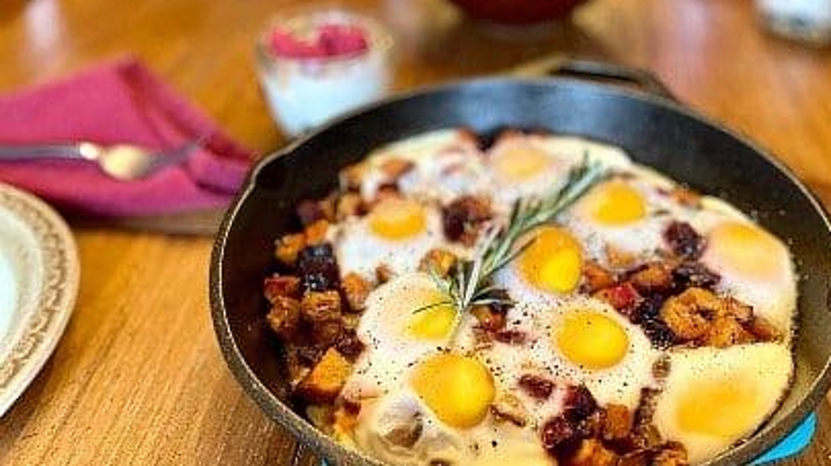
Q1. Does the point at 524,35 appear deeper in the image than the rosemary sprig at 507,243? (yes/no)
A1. yes

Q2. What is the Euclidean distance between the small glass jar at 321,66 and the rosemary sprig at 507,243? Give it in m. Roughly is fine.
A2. 0.22 m

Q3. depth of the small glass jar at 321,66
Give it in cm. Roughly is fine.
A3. 96 cm

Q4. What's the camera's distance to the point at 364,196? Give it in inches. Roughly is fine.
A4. 34 in

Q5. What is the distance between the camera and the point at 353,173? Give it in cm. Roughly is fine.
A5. 87 cm

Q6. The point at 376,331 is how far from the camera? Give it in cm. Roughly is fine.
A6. 77 cm

